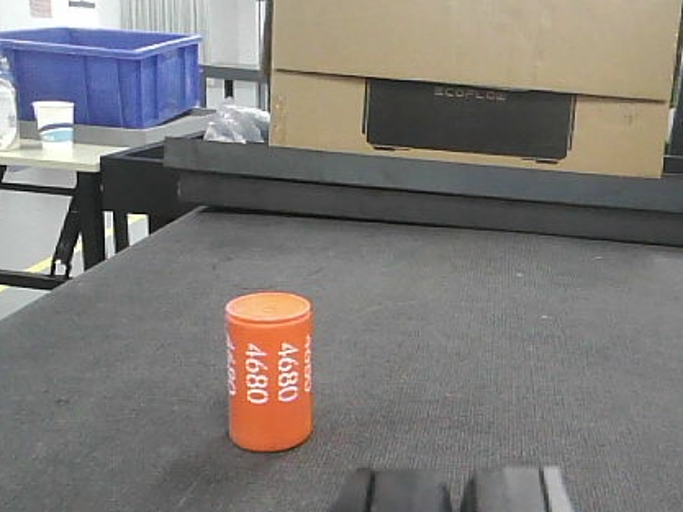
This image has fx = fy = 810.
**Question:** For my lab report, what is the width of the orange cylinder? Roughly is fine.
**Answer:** 43 mm

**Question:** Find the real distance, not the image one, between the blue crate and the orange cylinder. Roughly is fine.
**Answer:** 1212 mm

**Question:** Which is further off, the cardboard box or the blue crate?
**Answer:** the blue crate

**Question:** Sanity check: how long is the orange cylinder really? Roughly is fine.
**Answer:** 85 mm

